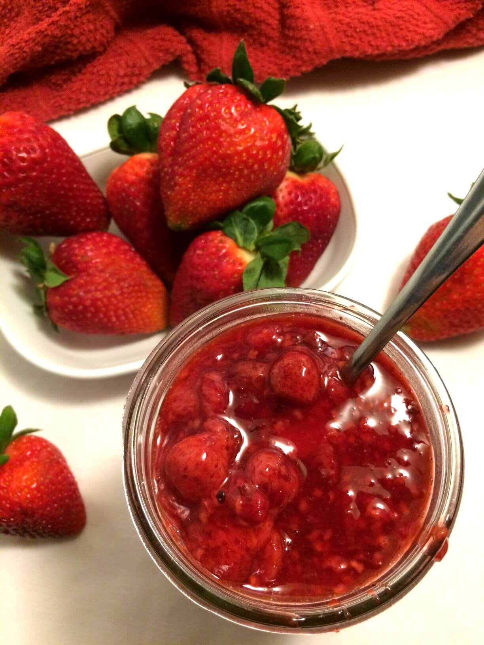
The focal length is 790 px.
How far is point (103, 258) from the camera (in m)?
0.242
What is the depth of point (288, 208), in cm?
24.3
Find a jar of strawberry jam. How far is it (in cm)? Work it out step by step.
Location: (289, 461)
Edge pixels: (168, 337), (410, 587)
Size in the image = sqrt((410 - 168)^2 + (587 - 337)^2) = 348 px
Actual size: about 8.3 cm
Distance = focal length * actual size / size in the image = 790 * 8.3 / 348 = 18.8 cm
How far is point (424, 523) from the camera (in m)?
0.189
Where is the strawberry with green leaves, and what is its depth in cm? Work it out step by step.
Location: (221, 146)
Edge pixels: (177, 229), (244, 46)
Size in the image = sqrt((244 - 177)^2 + (229 - 46)^2) = 195 px
Actual size: about 5.6 cm
Distance = focal length * actual size / size in the image = 790 * 5.6 / 195 = 22.7 cm
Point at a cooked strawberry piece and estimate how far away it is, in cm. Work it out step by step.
Location: (199, 464)
Edge pixels: (176, 489), (226, 432)
Size in the image = sqrt((226 - 176)^2 + (489 - 432)^2) = 76 px
Actual size: about 1.7 cm
Distance = focal length * actual size / size in the image = 790 * 1.7 / 76 = 17.7 cm
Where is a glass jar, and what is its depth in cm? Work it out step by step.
Location: (242, 600)
Edge pixels: (164, 340), (410, 587)
Size in the image = sqrt((410 - 164)^2 + (587 - 340)^2) = 349 px
Actual size: about 8.4 cm
Distance = focal length * actual size / size in the image = 790 * 8.4 / 349 = 19.0 cm
